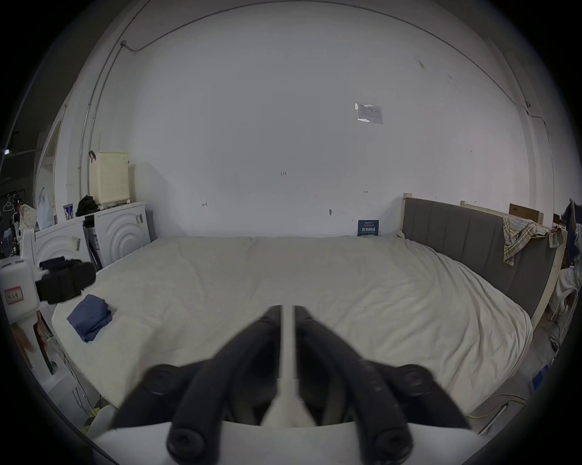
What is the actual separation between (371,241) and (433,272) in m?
0.522

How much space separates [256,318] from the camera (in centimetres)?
44.2

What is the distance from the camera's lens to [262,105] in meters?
1.045

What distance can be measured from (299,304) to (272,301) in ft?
0.289

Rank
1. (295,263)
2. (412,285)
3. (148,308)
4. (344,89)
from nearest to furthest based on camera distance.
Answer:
(148,308) → (412,285) → (295,263) → (344,89)

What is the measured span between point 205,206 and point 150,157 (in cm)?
80.6

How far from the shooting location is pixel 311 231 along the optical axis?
1.276 m

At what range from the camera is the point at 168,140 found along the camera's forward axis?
1112 millimetres

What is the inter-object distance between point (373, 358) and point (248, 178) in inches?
48.62

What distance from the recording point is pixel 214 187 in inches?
47.85

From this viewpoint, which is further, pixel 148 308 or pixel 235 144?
pixel 235 144

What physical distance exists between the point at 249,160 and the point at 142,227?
1.083 m

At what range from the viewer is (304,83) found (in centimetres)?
98.6

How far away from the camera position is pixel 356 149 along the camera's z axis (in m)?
1.113

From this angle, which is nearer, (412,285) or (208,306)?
(208,306)

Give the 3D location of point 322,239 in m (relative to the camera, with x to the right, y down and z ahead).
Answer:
(0.212, 0.042, 1.151)

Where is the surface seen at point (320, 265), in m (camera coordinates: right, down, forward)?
(0.130, 0.147, 0.757)

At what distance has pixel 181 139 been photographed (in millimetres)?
1113

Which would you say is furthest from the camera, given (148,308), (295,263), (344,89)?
(344,89)

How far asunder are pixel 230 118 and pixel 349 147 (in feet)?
3.024

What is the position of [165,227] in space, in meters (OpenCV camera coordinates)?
(-1.159, -0.052, 1.314)

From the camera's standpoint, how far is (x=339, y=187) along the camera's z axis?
46.89 inches

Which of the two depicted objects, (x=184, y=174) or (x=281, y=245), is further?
(x=184, y=174)
